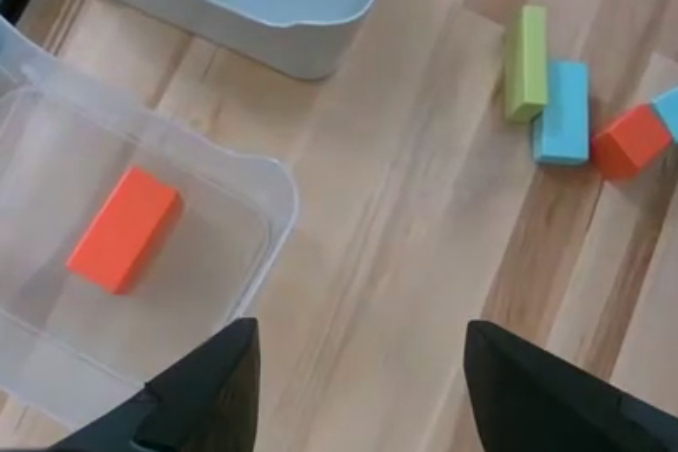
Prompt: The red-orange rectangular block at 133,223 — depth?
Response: 28.3 centimeters.

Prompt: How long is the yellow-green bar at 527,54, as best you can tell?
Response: 6.7 centimeters.

